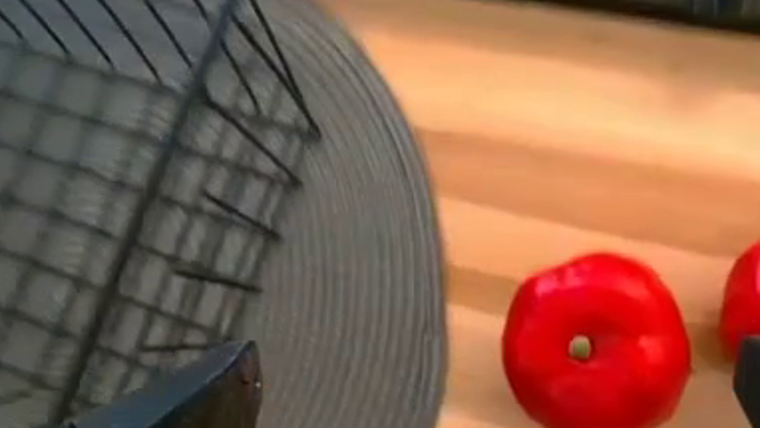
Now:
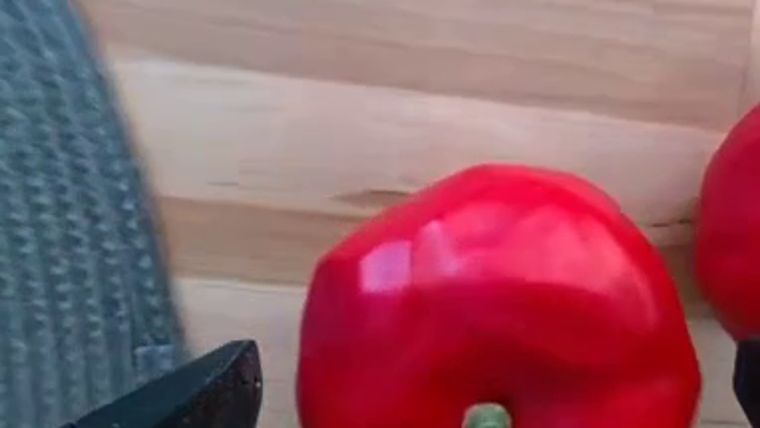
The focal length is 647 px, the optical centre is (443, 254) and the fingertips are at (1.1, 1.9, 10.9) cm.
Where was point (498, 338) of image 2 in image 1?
[590, 309]
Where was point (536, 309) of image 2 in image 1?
[607, 298]
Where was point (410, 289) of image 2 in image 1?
[554, 290]
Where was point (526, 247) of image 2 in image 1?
[607, 275]
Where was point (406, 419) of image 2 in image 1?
[549, 340]
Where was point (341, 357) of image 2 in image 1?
[521, 321]
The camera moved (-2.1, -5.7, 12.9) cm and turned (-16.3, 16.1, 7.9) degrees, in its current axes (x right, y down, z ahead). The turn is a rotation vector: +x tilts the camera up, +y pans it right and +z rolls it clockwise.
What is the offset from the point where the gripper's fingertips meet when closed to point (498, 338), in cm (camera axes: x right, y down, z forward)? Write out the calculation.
Same point in image 1: (590, 309)
Lens distortion: small
Corrected for the turn = (590, 309) rotated by (16.3, -16.1, -7.9) degrees = (399, 115)
Shift in y = 115 − 338 = -223 px
Pixels from centre = 115 − 254 = -139 px
Depth = (focal length × move down − pixels from centre × move ahead) / shift = (647 × (-5.7) − (-139) × 12.9) / (-223) = (-3687.9 − (-1793.1)) / (-223) = -1894.8 / (-223) = 8.5 cm
Right of the camera = (x − centre x) × depth / focal length = (498 − 443) × 8.5 / 647 = 0.7 cm
Down from the camera = (y − centre y) × depth / focal length = (338 − 254) × 8.5 / 647 = 1.1 cm
Offset = (right, down, depth) − fingertips = (0.7, 1.1, 8.5) − (1.1, 1.9, 10.9) = (-0.4, -0.8, -2.4) cm
Between the fingers? maybe
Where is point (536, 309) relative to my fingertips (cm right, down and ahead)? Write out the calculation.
Same point in image 1: (607, 298)
Lens distortion: small
Corrected for the turn = (607, 298) rotated by (16.3, -16.1, -7.9) degrees = (414, 102)
Shift in y = 102 − 309 = -207 px
Pixels from centre = 102 − 254 = -152 px
Depth = (focal length × move down − pixels from centre × move ahead) / shift = (647 × (-5.7) − (-152) × 12.9) / (-207) = (-3687.9 − (-1960.8)) / (-207) = -1727.1 / (-207) = 8.3 cm
Right of the camera = (x − centre x) × depth / focal length = (536 − 443) × 8.3 / 647 = 1.2 cm
Down from the camera = (y − centre y) × depth / focal length = (309 − 254) × 8.3 / 647 = 0.7 cm
Offset = (right, down, depth) − fingertips = (1.2, 0.7, 8.3) − (1.1, 1.9, 10.9) = (0.1, -1.2, -2.6) cm
Between the fingers? no
